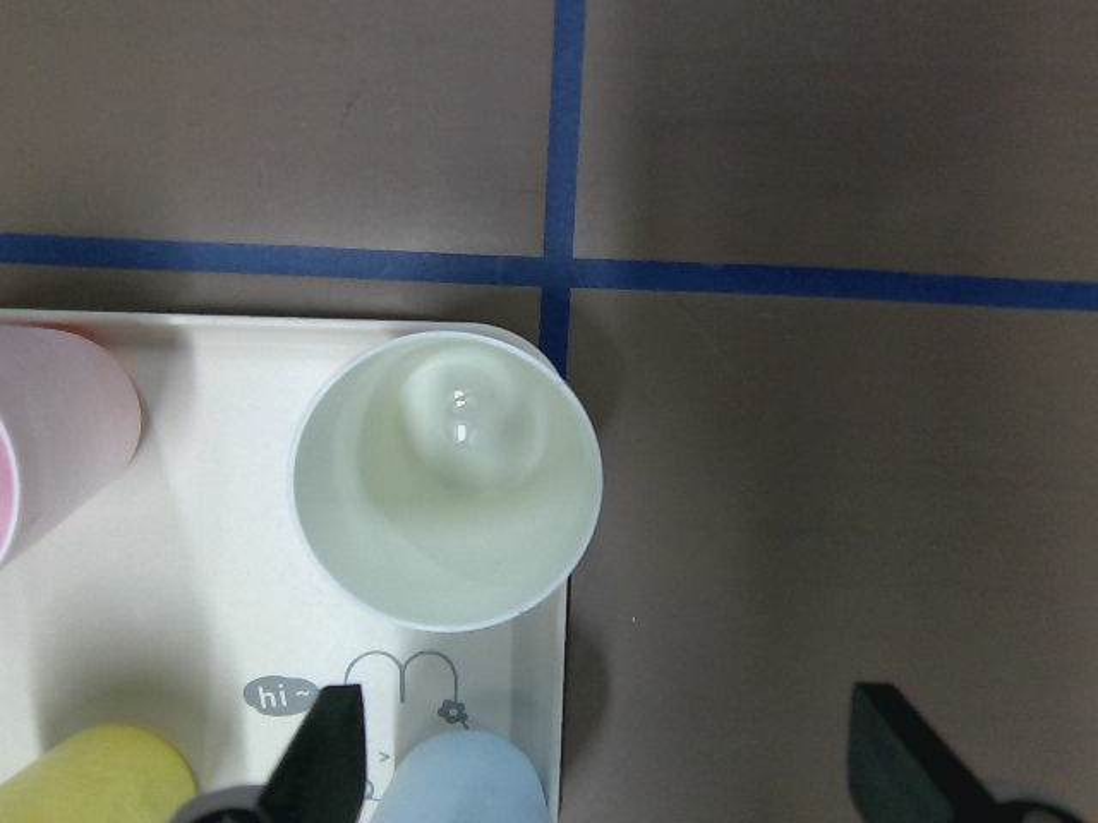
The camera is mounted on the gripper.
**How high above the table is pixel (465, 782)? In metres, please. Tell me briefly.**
It's 0.040 m up.

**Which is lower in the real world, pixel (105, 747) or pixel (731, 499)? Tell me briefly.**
It's pixel (731, 499).

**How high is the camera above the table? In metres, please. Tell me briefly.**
It's 0.272 m up.

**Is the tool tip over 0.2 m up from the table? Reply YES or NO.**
NO

